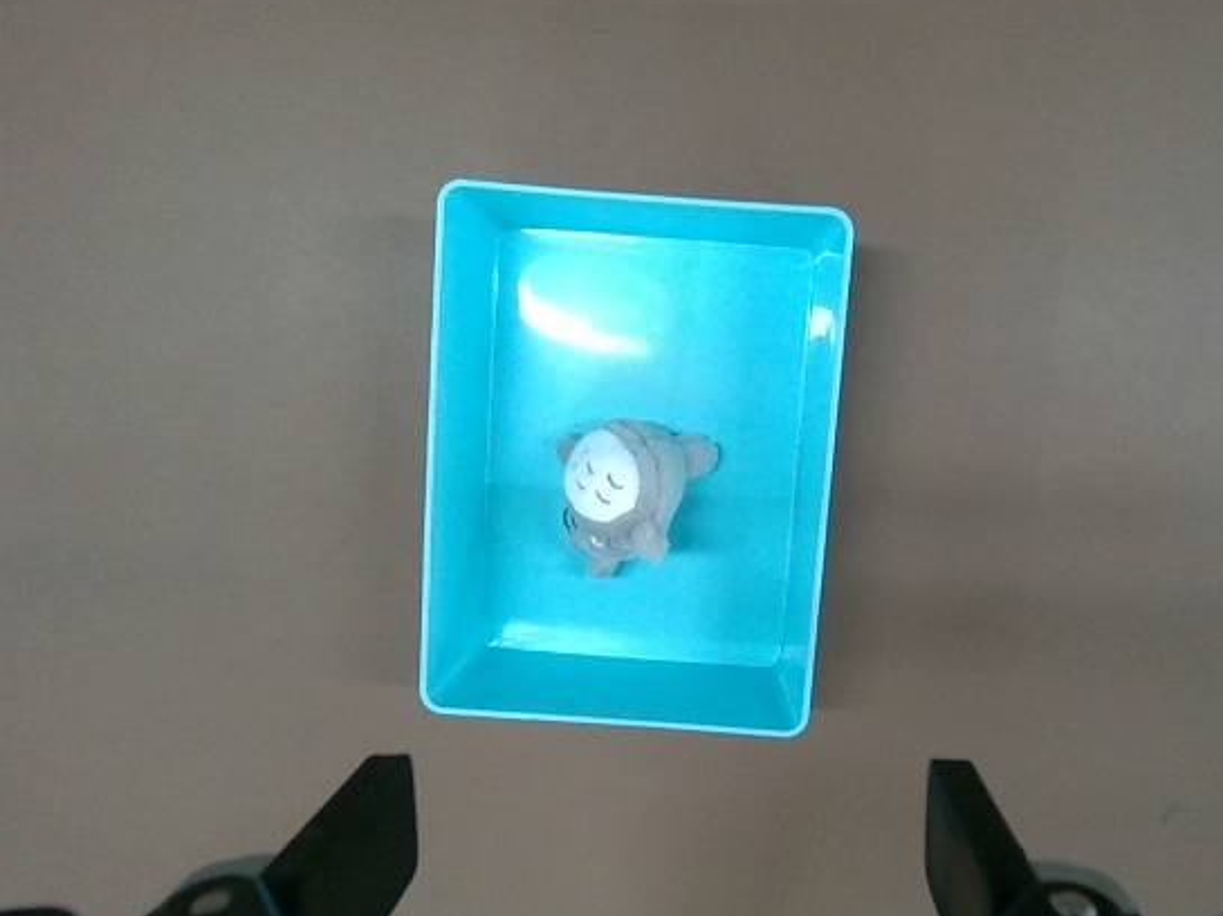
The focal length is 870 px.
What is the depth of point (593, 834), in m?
0.66
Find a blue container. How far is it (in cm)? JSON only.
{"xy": [591, 308], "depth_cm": 60.8}
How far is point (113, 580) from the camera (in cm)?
62.8
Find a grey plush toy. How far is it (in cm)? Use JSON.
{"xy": [631, 470], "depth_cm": 54.2}
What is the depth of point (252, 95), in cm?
58.7
